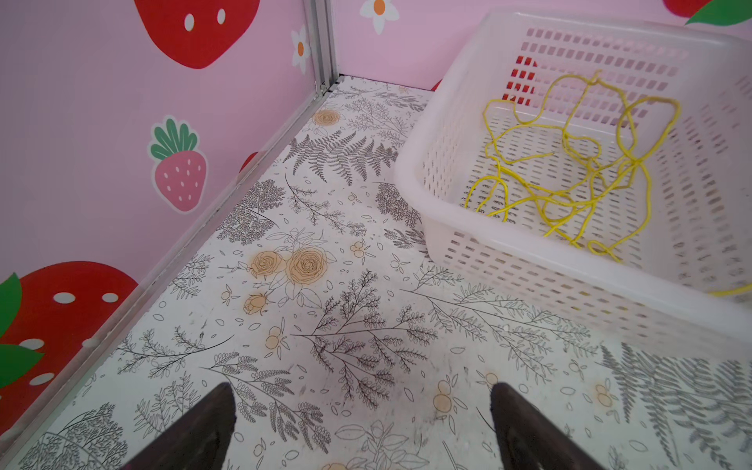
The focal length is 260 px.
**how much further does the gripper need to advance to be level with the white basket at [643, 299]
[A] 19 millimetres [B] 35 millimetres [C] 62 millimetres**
[B] 35 millimetres

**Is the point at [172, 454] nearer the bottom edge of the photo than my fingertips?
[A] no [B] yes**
[B] yes

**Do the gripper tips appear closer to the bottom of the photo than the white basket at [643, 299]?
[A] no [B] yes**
[B] yes

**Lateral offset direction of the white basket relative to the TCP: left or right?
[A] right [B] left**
[A] right

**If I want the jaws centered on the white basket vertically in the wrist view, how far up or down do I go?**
Up 14 millimetres.

